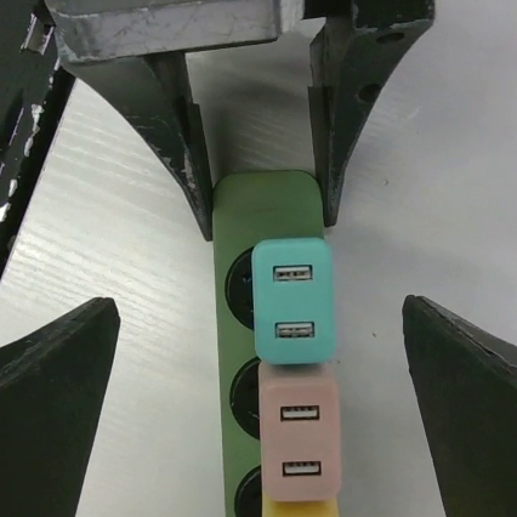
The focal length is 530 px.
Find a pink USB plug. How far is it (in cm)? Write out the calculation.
Location: (297, 393)
Opposite edges: (299, 365), (299, 500)
Apparent size = 500 - 365 = 135 px
Actual size ≈ 4.3 cm
Depth = focal length · actual size / apparent size = 530 · 4.3 / 135 = 16.9 cm
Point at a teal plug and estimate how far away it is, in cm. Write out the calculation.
Location: (291, 262)
Opposite edges: (290, 238), (295, 363)
Apparent size = √((295 - 290)² + (363 - 238)²) = 125 px
Actual size ≈ 4.0 cm
Depth = focal length · actual size / apparent size = 530 · 4.0 / 125 = 17.0 cm
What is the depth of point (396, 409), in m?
0.242
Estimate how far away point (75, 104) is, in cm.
24.4
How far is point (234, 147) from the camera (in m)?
0.243
